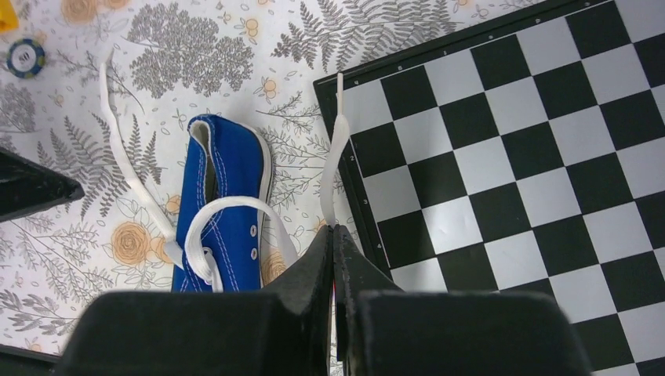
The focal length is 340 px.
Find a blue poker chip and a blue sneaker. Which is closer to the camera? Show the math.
Blue poker chip: pixel (26, 58), depth ≈ 33.0 cm
Blue sneaker: pixel (229, 160), depth ≈ 23.5 cm
Comparison: 23.5 < 33.0
Closer: blue sneaker
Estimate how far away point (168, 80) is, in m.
0.31
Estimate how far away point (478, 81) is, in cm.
25.5
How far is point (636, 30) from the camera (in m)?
0.24
